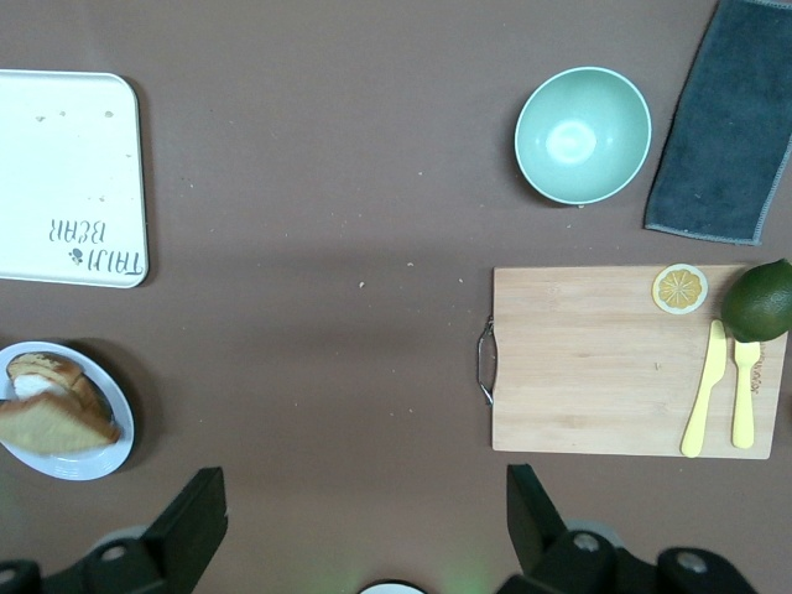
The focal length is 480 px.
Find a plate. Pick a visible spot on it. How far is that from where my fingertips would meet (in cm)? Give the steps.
Where the fingertips would meet: pixel (367, 473), depth ~ 16.4 cm
Plate: pixel (72, 225), depth ~ 63.1 cm
Forward = object depth - fingertip depth = 63.1 - 16.4 = 46.7 cm
Right of the fingertips ~ -42.3 cm
Down from the fingertips ~ -15.7 cm
Distance = sqrt(forward**2 + right**2 + down**2) = sqrt(46.7**2 + (-42.3)**2 + (-15.7)**2) = 64.9 cm
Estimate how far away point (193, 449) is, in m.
0.686
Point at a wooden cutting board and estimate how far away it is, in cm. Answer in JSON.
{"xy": [598, 376], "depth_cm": 57.3}
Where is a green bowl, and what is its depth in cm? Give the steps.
Position in the image: (584, 124)
Opposite edges: (537, 89), (629, 181)
Size in pixels = sqrt((629 - 537)**2 + (181 - 89)**2) = 130 px
True size ~ 13.2 cm
Distance from the camera = focal length * true size / size in pixels = 480 * 13.2 / 130 = 48.7 cm
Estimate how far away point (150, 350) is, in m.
0.660
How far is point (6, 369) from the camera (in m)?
0.663
